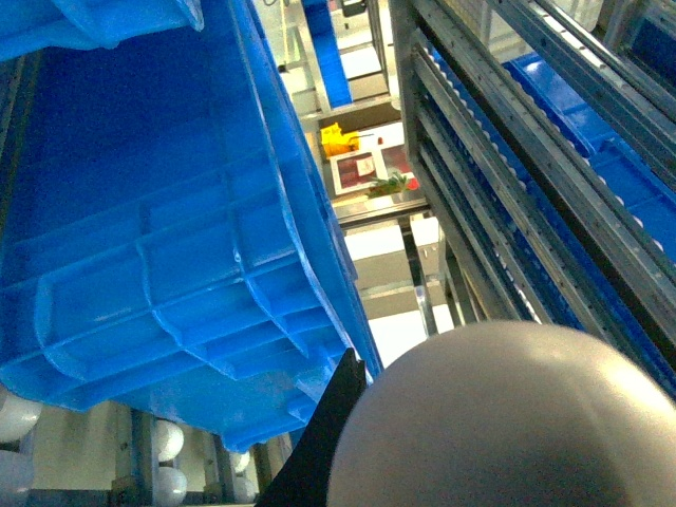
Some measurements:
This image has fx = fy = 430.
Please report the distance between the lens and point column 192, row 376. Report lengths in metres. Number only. 0.254
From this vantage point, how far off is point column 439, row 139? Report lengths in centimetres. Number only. 98.5
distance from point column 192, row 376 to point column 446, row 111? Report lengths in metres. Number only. 0.793
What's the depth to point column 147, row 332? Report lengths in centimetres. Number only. 21.1
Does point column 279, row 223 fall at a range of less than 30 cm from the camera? Yep
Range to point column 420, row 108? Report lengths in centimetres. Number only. 102.3
